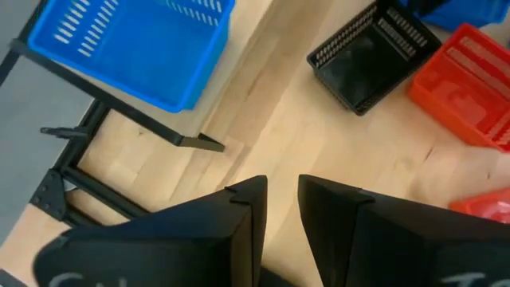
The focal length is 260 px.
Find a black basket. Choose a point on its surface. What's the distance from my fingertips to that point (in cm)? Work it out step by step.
Where the fingertips would meet: pixel (281, 191), depth ≈ 11.0 cm
Black basket: pixel (383, 45), depth ≈ 40.6 cm
Ahead = object depth - fingertip depth = 40.6 - 11.0 = 29.6 cm
Right of the fingertips ≈ 19.0 cm
Down from the fingertips ≈ -17.9 cm
Total distance = sqrt(ahead^2 + right^2 + down^2) = sqrt(29.6^2 + 19.0^2 + (-17.9)^2) = 39.5 cm
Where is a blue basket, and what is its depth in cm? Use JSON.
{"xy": [144, 44], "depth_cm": 26.7}
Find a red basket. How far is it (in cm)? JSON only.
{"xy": [459, 90], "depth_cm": 39.2}
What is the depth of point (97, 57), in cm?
26.4
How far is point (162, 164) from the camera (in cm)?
40.4
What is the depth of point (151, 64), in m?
0.263
